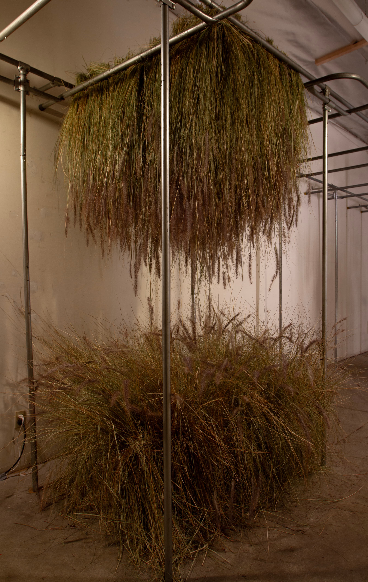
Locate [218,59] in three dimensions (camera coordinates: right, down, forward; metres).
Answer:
(0.10, -0.68, 1.09)

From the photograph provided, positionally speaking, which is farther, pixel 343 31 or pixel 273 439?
pixel 343 31

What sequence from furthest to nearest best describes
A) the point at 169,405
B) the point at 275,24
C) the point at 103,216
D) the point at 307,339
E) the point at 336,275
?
the point at 336,275, the point at 275,24, the point at 307,339, the point at 103,216, the point at 169,405

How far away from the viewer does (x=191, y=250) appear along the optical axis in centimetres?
136

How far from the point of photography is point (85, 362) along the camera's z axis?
1.21 meters

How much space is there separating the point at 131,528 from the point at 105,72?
1.43 meters

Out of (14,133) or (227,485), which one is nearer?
(227,485)

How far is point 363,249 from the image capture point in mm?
4168

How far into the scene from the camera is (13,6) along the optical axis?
1.48m

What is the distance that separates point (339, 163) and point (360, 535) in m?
3.32

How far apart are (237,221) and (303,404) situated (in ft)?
2.23

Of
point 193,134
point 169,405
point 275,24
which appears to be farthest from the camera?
point 275,24

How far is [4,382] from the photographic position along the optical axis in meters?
1.52

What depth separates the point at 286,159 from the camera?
4.10 ft

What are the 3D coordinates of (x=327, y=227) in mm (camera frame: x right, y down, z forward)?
(1358, -601, 3549)

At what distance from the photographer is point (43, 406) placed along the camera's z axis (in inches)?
54.3

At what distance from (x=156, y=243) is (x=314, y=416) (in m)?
0.83

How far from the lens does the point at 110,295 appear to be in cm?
187

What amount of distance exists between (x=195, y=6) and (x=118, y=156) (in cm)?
48

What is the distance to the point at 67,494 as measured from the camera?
4.04 ft

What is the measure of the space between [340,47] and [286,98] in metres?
1.85

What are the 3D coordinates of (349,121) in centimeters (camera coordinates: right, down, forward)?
(159, -163, 360)

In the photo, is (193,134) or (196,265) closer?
(193,134)
